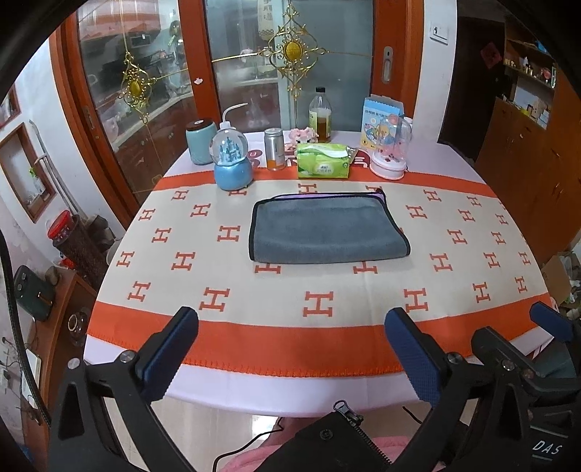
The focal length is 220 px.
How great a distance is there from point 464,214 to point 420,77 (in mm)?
582

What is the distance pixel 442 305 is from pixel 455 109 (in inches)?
135.54

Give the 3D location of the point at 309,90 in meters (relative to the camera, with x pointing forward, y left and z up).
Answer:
(0.713, -0.081, 0.604)

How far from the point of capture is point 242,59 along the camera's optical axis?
1.977 ft

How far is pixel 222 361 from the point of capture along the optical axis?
0.29 m

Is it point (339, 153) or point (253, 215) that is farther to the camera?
point (339, 153)

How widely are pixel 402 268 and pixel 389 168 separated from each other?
30.5 centimetres

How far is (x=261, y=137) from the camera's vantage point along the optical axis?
30.53 inches

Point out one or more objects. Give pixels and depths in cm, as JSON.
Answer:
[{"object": "towel", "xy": [327, 232], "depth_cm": 43.0}]

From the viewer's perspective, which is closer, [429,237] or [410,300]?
[410,300]

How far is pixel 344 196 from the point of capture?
1.649ft

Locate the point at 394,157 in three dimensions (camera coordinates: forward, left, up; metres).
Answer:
(0.539, -0.294, 0.248)

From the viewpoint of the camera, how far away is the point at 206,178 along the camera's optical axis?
23.86 inches

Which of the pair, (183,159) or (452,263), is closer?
(452,263)

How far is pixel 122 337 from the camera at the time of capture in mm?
308

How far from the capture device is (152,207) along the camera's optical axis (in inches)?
21.32

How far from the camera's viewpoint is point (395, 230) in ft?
1.36

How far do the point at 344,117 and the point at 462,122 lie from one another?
285.0 cm
